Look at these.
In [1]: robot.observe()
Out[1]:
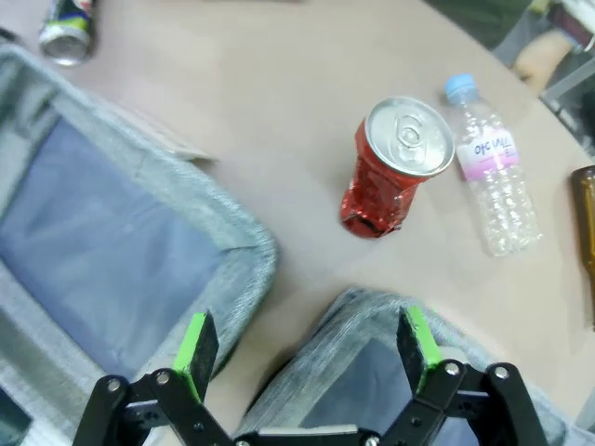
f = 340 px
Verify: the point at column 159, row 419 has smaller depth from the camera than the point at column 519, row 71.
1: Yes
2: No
1
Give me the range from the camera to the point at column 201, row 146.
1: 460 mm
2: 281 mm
2
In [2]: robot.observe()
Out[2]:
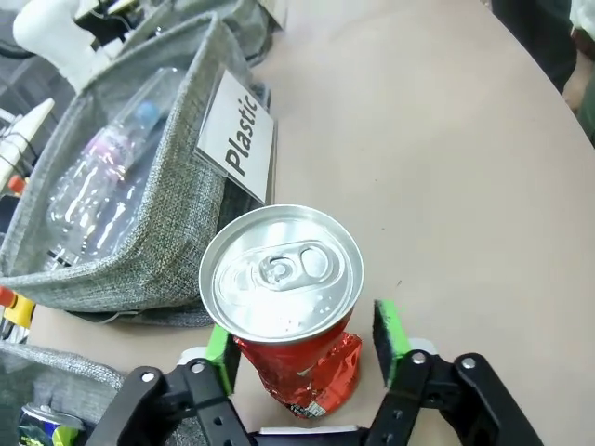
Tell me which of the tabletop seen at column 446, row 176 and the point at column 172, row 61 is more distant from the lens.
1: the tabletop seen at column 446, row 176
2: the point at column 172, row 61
2
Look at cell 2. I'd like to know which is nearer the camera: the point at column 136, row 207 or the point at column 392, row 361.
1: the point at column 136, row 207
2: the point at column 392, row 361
2
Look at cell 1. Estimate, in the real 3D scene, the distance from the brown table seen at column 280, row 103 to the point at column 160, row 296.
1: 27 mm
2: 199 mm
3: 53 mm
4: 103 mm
2
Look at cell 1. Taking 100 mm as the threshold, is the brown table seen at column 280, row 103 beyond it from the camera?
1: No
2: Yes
2
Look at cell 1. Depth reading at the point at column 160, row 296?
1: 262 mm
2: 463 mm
1
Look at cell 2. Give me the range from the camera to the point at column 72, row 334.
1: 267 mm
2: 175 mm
1
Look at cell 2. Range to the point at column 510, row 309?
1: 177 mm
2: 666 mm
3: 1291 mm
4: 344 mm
1
